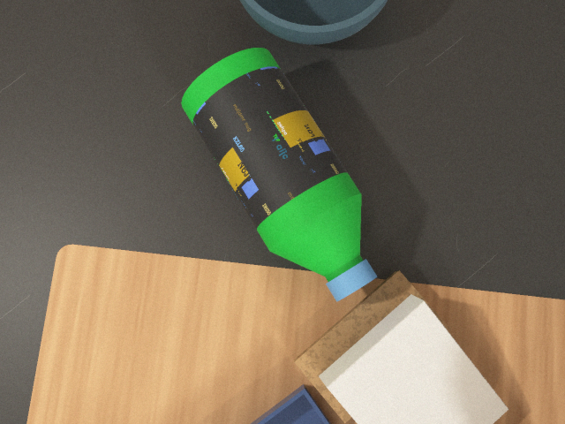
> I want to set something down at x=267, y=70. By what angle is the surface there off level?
40 degrees
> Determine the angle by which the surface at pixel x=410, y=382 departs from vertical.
73 degrees
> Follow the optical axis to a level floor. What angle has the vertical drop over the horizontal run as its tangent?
81 degrees
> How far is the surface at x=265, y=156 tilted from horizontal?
14 degrees
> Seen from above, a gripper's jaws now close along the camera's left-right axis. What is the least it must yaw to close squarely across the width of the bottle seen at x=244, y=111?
30 degrees
